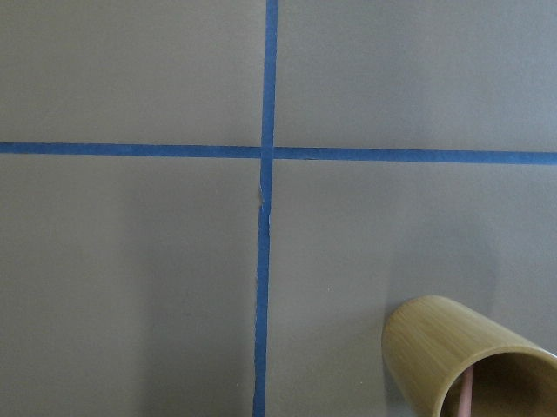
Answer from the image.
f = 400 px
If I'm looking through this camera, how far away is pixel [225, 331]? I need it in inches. 13.2 in
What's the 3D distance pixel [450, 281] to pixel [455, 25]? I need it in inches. 8.2 in
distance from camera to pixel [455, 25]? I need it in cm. 32.8 cm
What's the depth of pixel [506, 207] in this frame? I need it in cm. 32.6 cm
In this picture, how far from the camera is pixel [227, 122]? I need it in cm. 33.6 cm
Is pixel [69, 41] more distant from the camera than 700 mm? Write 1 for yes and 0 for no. 0
